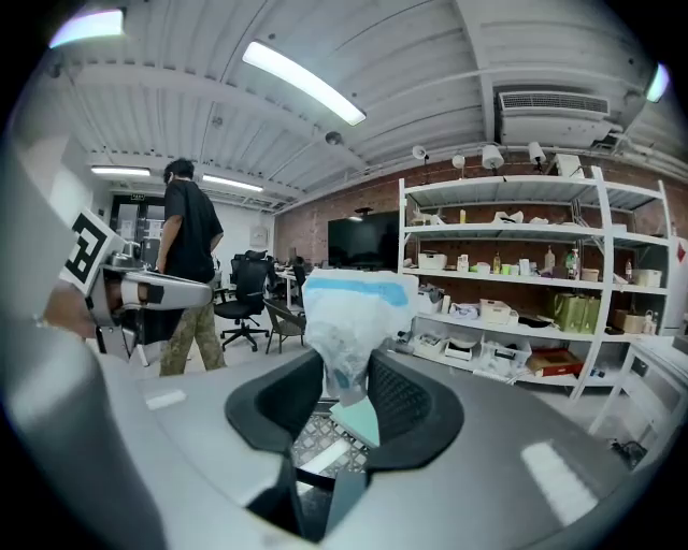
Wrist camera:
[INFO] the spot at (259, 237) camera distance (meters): 4.81
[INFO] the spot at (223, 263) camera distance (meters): 4.08
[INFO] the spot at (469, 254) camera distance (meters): 1.66
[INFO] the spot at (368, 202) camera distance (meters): 2.65
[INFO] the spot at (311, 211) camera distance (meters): 3.69
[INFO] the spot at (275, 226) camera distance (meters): 4.96
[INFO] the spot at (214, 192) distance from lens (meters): 3.41
